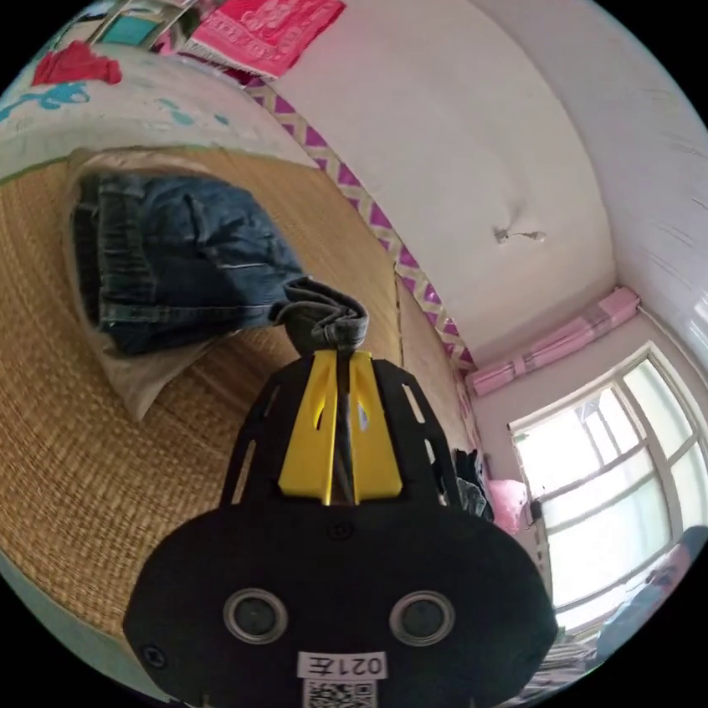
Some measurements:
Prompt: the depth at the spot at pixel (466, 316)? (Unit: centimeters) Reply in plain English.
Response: From where the picture was taken, the spot at pixel (466, 316) is about 247.8 centimeters away.

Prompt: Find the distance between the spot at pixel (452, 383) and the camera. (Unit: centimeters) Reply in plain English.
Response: The camera is separated from the spot at pixel (452, 383) by 200.3 centimeters.

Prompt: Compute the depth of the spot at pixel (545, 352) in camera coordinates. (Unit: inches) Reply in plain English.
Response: From the lens, the spot at pixel (545, 352) is about 84.8 inches away.

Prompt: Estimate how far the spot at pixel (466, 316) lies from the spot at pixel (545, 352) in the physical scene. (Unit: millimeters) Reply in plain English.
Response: A string stretched from the spot at pixel (545, 352) to the spot at pixel (466, 316) would measure 1026 millimeters.

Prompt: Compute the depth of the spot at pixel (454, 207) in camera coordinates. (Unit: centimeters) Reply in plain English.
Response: The distance between the lens and the spot at pixel (454, 207) is 180.2 centimeters.

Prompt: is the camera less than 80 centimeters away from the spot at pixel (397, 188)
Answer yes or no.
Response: No.

